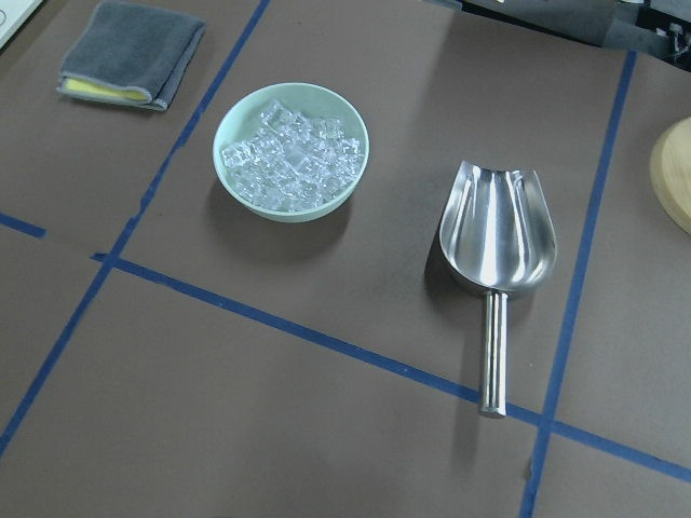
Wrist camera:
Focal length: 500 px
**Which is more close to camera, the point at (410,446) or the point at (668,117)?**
The point at (410,446) is closer.

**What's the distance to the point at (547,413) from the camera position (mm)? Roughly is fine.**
Roughly 402 mm.

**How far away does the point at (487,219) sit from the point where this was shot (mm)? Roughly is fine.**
I'd say 428 mm.

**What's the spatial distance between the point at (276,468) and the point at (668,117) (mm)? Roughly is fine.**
507 mm

